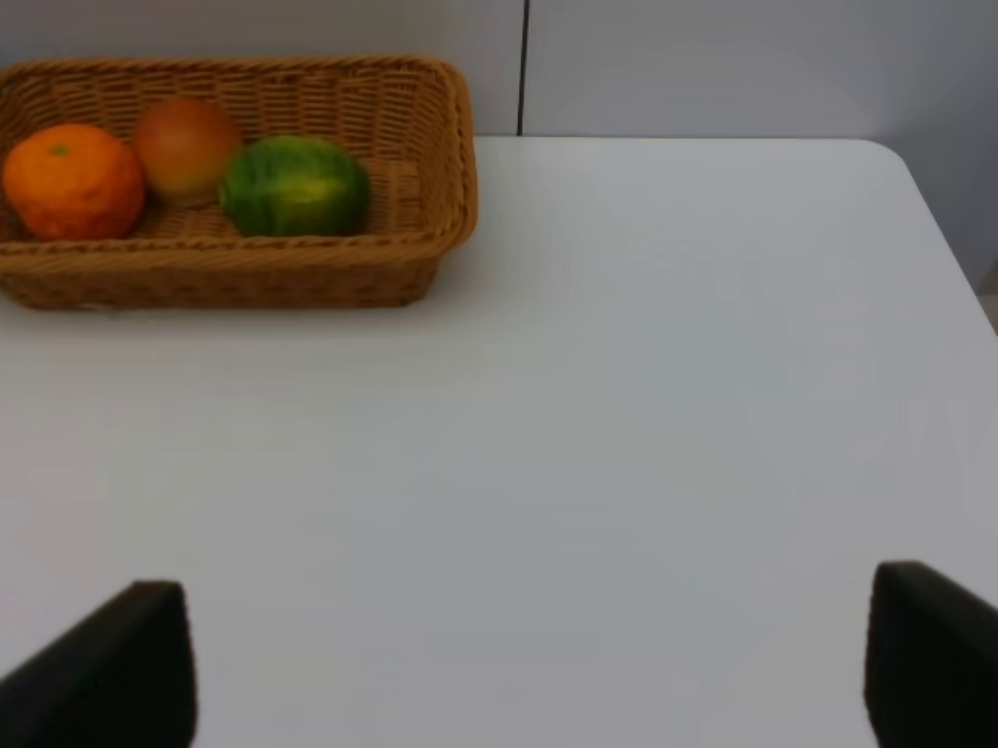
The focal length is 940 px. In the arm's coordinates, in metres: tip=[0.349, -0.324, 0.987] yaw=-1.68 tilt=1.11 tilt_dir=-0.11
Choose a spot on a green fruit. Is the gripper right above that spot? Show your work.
Green fruit: at (289, 186)
Where the gripper would land: below the image
Gap right in the image ≈ -0.117 m
Gap up in the image ≈ 0.367 m
Image right, in the arm's axes = (cos(yaw), sin(yaw)) = (cos(-1.68), sin(-1.68)) = (-0.109, -0.994)
Image up, in the arm's axes = (-sin(yaw), cos(yaw)) = (0.994, -0.109)
Move = gap right × image right + gap up × image up = -0.117 × (-0.109, -0.994) + 0.367 × (0.994, -0.109) = (0.378, 0.076) m
Goal = tip + move = (0.349, -0.324) + (0.378, 0.076) = (0.727, -0.248) m
Distance to move = √(0.378² + 0.076²) = 0.386 m
Lined up (within 0.02 m)? 0.386 ≥ 0.02, so no
